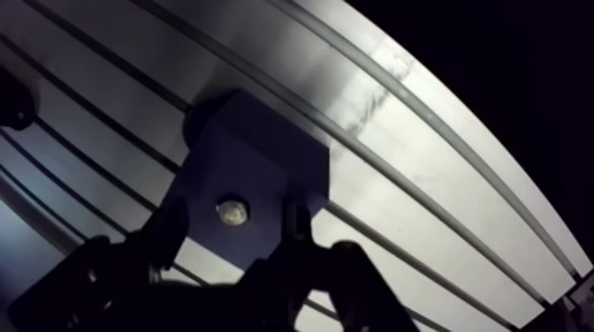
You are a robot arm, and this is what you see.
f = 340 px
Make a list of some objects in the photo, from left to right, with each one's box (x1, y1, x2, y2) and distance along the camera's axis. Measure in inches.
- dark blue box: [164, 91, 329, 269]; 6.5 in
- round metallic object: [217, 200, 248, 226]; 7.2 in

